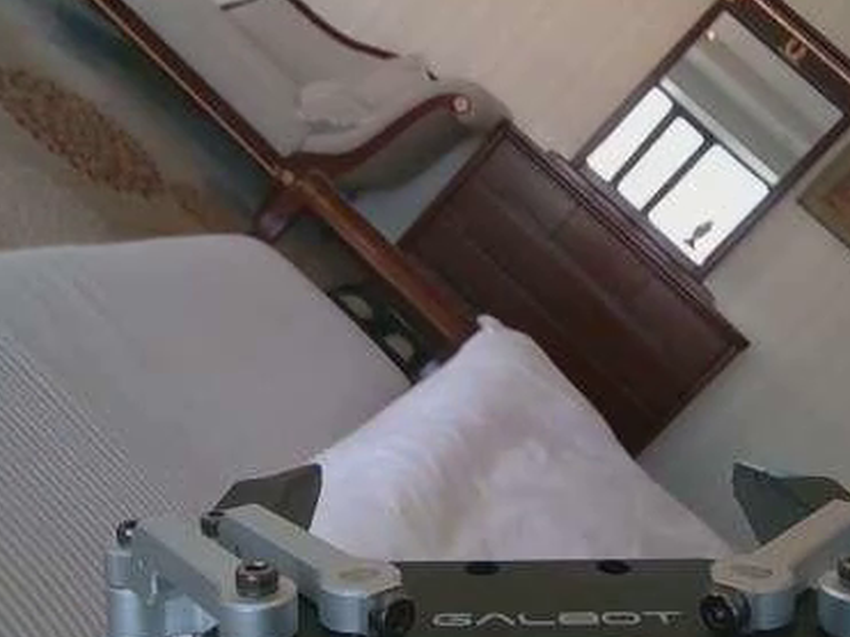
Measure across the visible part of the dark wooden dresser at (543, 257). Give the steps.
Actual size ≈ 112.0 cm
Endpoints: (455, 179), (694, 393)
Size in pixels = √((694 - 455)² + (393 - 179)²) = 321 px
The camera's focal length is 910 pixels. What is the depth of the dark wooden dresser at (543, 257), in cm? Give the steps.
Distance from the camera = focal length · actual size / size in pixels = 910 · 112.0 / 321 = 317.5 cm
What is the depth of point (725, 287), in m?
3.53
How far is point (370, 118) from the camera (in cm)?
308.0
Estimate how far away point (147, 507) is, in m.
0.85
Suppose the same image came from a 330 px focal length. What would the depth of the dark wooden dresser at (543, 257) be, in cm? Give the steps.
Distance from the camera = focal length · actual size / size in pixels = 330 · 112.0 / 321 = 115.1 cm
